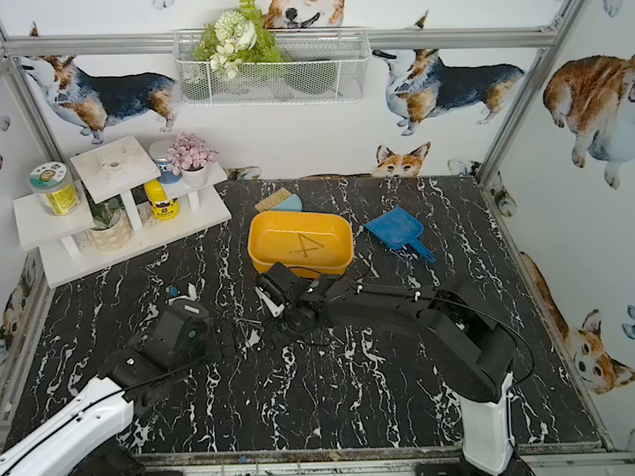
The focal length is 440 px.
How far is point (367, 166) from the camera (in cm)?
125.9
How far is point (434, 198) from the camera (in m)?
1.206
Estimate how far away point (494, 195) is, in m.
1.255
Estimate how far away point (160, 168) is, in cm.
96.9
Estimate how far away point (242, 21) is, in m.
0.806
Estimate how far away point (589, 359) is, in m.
0.915
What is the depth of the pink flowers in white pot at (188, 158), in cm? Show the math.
Edges: (170, 147), (207, 170)
Real size ≈ 9.4 cm
Size in pixels = √((207 - 170)² + (170 - 147)²) = 44 px
Distance = focal length × real size / size in pixels = 440 × 9.4 / 44 = 94.0 cm
